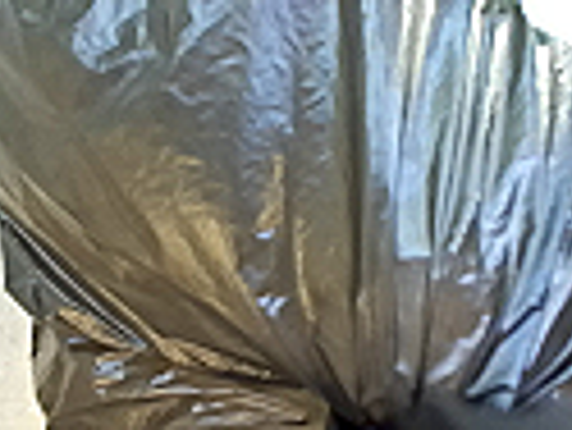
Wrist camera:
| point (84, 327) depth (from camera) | 6.2 in |
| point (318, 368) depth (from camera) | 4.8 in |
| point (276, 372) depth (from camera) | 5.0 in |
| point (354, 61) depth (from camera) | 4.9 in |
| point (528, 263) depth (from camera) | 5.0 in |
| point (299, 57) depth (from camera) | 5.1 in |
